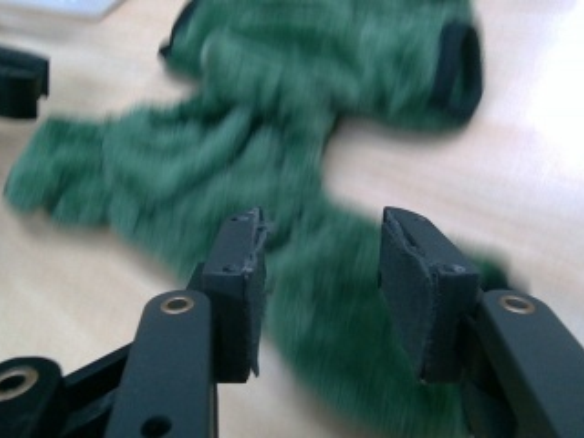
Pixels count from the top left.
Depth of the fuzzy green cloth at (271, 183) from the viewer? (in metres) 0.173 m or so.
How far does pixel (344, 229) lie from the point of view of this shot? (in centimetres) 14.9 cm or so.
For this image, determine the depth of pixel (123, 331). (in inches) Roughly 6.2 in from the viewpoint.
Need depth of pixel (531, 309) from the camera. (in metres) Approximately 0.067 m.
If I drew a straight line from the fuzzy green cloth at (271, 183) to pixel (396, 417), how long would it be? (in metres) It comes to 0.106 m.
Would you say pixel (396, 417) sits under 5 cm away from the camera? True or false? false
